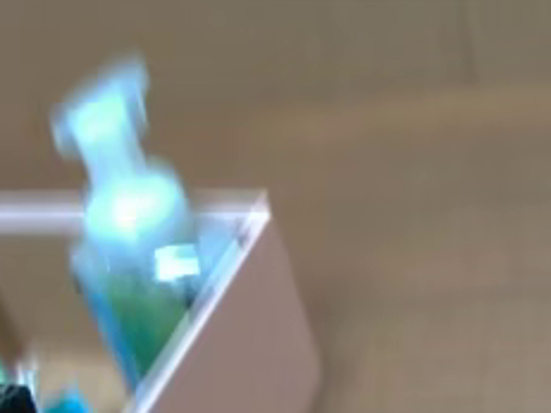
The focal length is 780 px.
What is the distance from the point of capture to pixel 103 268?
0.339 metres

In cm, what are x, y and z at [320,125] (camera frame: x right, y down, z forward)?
(3.9, -6.7, 63.7)

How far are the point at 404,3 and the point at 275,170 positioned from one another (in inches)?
6.73

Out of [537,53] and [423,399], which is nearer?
[423,399]

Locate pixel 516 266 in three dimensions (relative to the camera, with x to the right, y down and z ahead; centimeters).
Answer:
(13.8, 3.4, 42.9)

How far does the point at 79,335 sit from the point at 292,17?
1.066ft

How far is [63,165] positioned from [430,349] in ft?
1.338

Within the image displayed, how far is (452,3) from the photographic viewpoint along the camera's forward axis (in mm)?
594

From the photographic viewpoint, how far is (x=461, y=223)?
18.74 inches

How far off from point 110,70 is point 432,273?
0.420 m

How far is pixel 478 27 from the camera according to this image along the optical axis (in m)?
0.597

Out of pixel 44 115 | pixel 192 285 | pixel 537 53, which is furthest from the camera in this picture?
pixel 44 115

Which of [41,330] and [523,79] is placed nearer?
[41,330]

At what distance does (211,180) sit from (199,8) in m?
0.165

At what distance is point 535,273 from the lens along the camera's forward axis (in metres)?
0.419

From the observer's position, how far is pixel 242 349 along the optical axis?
0.320m

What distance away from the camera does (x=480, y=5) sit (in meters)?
0.587

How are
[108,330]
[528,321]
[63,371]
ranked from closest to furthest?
[108,330], [528,321], [63,371]

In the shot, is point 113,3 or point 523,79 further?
point 113,3

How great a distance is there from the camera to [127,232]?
0.326 m

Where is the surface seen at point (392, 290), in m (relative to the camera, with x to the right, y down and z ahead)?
(0.068, 0.047, 0.441)

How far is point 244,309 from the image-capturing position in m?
0.323

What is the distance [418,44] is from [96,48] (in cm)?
30.1
